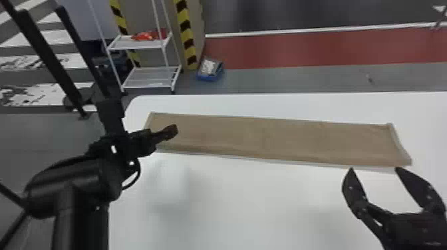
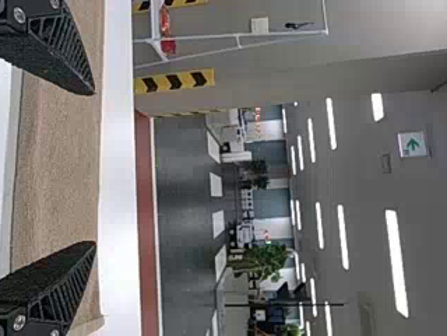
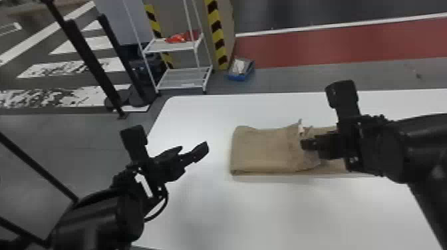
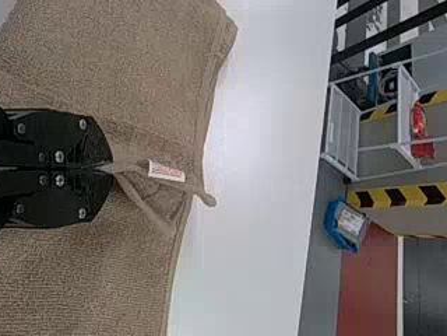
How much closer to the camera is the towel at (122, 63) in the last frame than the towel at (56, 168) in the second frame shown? 0.4 feet.
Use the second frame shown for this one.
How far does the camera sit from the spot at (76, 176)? 1.4 feet.
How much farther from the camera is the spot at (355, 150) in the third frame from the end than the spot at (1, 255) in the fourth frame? 16.1 feet.
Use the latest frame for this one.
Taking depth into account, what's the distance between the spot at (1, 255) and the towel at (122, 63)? 0.5 feet.
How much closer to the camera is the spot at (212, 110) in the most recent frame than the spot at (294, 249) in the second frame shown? 30.9 feet.
